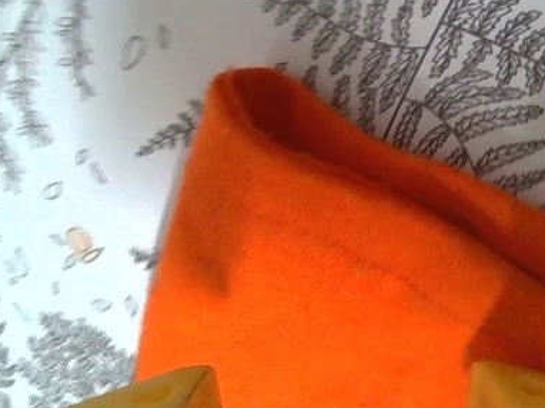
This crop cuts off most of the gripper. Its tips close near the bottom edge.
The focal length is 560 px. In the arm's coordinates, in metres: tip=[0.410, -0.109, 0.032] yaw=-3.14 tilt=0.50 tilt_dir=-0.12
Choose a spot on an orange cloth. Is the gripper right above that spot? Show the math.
Orange cloth: pixel (338, 270)
Going straight down, the gripper lands at: (370, 352)
Error right in the image ≈ -0.005 m
Error up in the image ≈ 0.019 m
Image right, in the arm's axes = (cos(yaw), sin(yaw)) = (cos(-3.14), sin(-3.14)) = (-1.000, -0.002)
Image up, in the arm's axes = (-sin(yaw), cos(yaw)) = (0.002, -1.000)
Move = error right · image right + error up · image up = -0.005 · (-1.000, -0.002) + 0.019 · (0.002, -1.000) = (0.005, -0.019) m
Target = tip + move = (0.410, -0.109) + (0.005, -0.019) = (0.415, -0.128) m
Distance to move = √(0.005² + (-0.019)²) = 0.01965 m
Lined up (within 0.02 m)? 0.01965 < 0.02, so yes
